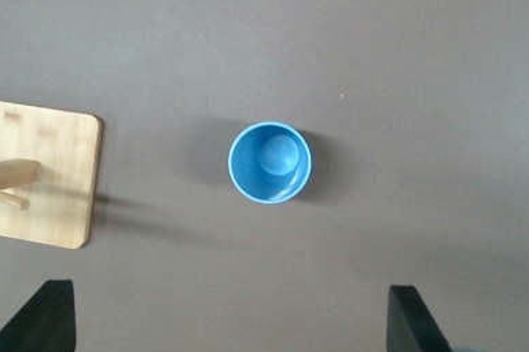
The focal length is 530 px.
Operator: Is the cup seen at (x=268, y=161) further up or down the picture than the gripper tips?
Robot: up
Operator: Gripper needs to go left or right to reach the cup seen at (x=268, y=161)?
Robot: right
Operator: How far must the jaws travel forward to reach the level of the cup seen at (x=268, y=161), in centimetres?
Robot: 44.4
